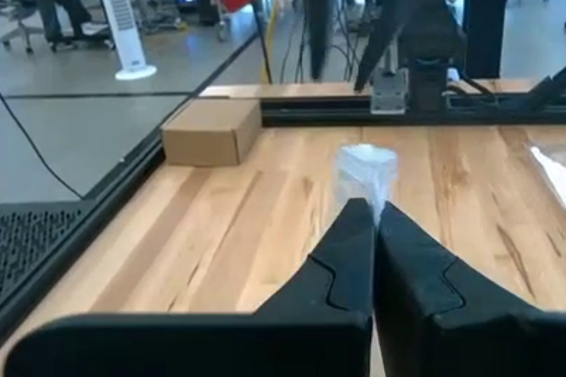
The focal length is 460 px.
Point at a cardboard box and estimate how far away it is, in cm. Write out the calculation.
Pixel: (209, 134)
Edges: (161, 132), (257, 132)
Apparent span = 257 - 161 = 96 px
Real span ~ 12.7 cm
Depth = focal length * real span / apparent span = 460 * 12.7 / 96 = 60.9 cm
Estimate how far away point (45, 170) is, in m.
2.183
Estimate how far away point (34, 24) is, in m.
3.837
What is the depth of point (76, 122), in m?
2.656
